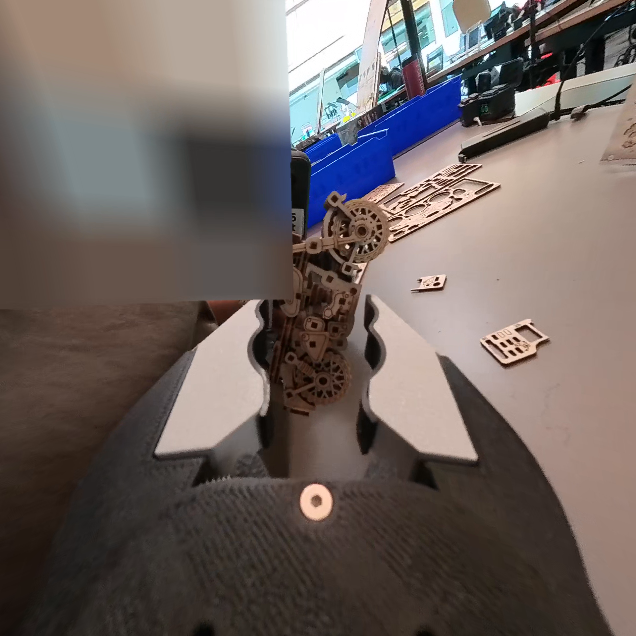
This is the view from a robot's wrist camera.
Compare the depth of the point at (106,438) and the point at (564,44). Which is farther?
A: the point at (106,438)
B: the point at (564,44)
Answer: B
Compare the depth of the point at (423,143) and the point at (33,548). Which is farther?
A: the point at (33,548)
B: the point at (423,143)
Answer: B
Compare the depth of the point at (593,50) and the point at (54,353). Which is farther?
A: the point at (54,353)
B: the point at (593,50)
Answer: B
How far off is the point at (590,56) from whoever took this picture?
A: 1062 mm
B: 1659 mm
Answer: B
